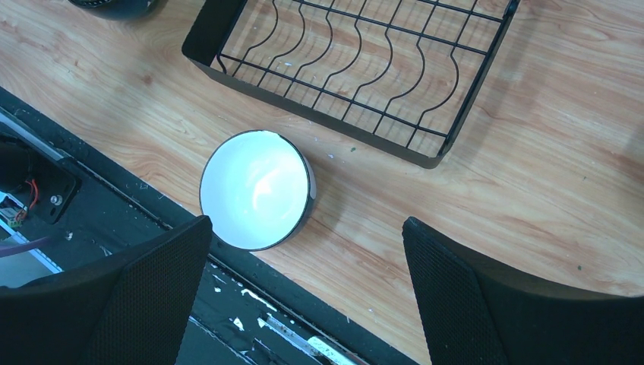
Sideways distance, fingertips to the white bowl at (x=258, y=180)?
Something like 60 mm to the left.
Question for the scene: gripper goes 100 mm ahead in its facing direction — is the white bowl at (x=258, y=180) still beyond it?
Yes.
